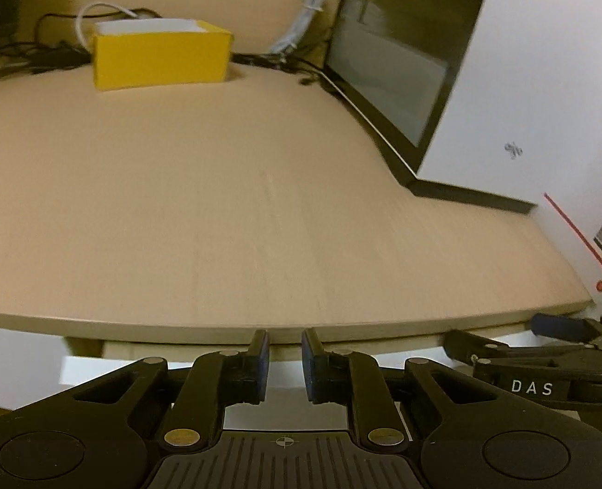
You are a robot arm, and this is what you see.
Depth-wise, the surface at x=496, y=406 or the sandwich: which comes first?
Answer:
This photo doesn't show any sandwich.
Where in the image can you see a yellow box?
Answer:
x=162, y=59
